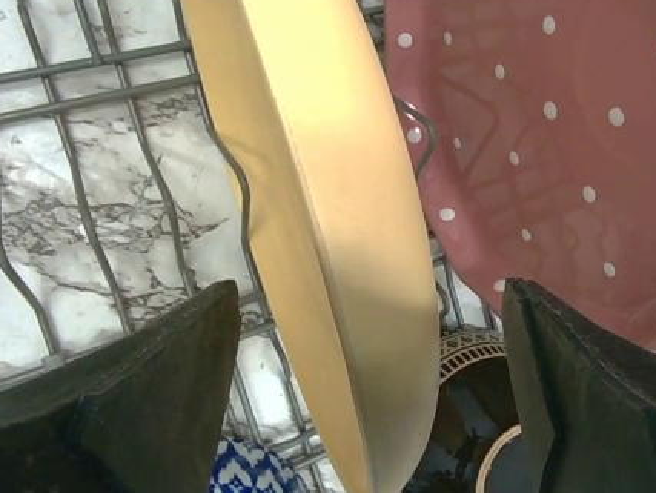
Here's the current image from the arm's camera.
point <82, 344> depth value (cm): 26.9
range to point <406, 165> (cm): 11.0
point <443, 33> camera distance (cm): 26.3
depth to point <444, 103> (cm): 28.1
point <647, 42> depth (cm): 16.6
